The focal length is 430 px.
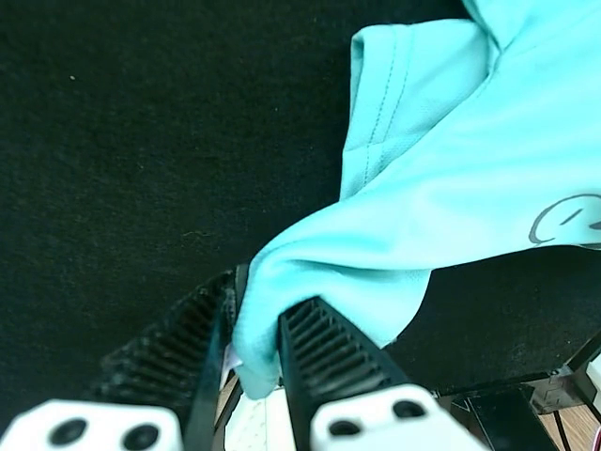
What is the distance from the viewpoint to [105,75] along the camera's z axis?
0.165m

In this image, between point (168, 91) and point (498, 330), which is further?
point (498, 330)

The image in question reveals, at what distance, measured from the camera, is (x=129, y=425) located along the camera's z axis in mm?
72

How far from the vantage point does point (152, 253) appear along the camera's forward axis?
7.92 inches

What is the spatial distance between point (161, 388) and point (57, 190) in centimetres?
13.5

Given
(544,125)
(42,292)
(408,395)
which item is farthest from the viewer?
(42,292)

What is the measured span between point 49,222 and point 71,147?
0.128 feet

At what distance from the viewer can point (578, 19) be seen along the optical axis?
0.147 meters

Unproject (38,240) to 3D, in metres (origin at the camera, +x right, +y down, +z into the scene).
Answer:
(-0.115, 0.010, 0.197)

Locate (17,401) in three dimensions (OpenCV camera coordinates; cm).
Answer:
(-15.7, 10.6, 24.6)

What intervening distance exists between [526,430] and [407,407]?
231mm

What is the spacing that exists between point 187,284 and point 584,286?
0.213m

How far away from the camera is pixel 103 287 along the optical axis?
0.687 ft

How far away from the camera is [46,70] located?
0.164 m

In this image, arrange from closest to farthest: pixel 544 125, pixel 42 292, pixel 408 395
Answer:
pixel 408 395 < pixel 544 125 < pixel 42 292

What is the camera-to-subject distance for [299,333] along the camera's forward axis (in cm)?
10.9

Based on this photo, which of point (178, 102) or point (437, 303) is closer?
point (178, 102)

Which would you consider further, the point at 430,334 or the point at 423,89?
the point at 430,334

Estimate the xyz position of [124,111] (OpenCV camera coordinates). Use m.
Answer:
(-0.066, -0.043, 0.171)

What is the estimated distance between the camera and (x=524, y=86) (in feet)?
0.485

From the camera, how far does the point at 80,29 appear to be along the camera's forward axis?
158mm

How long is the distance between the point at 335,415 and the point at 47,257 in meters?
0.173
